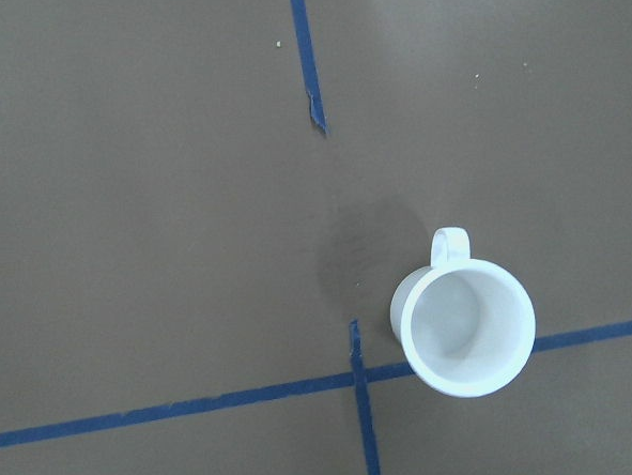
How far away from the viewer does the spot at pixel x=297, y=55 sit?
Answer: Roughly 353 mm.
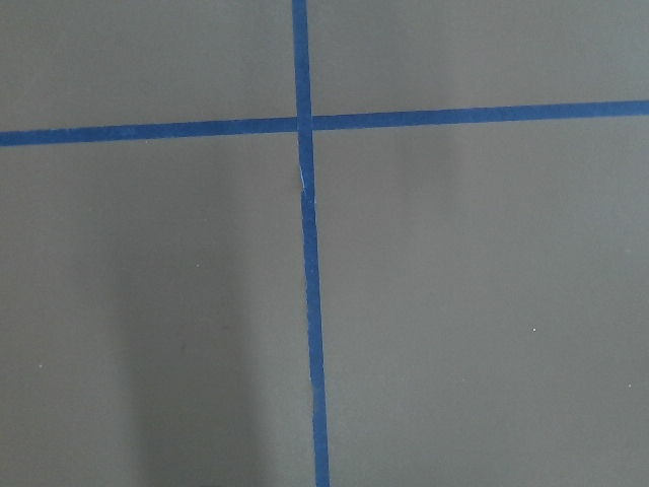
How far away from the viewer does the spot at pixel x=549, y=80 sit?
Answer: Roughly 322 mm.
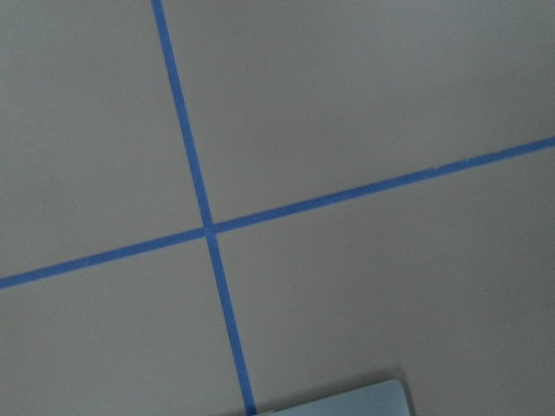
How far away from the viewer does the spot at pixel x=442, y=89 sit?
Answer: Roughly 409 mm.
